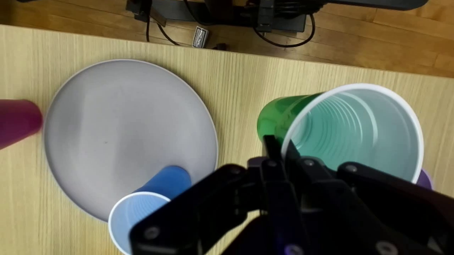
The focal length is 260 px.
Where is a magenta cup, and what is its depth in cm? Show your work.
Pixel: (21, 116)
Edge pixels: (21, 99), (21, 139)
Apparent span = 139 - 99 = 40 px
Physical span ~ 5.8 cm
Distance from the camera = focal length * physical span / apparent span = 260 * 5.8 / 40 = 37.7 cm
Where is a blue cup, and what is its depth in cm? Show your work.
Pixel: (169, 183)
Edge pixels: (112, 241), (178, 166)
Apparent span = sqrt((178 - 112)**2 + (241 - 166)**2) = 100 px
Physical span ~ 13.7 cm
Distance from the camera = focal length * physical span / apparent span = 260 * 13.7 / 100 = 35.6 cm
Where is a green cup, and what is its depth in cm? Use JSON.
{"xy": [352, 123], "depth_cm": 20.9}
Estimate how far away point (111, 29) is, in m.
1.173
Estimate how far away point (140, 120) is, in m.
0.401
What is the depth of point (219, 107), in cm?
39.6
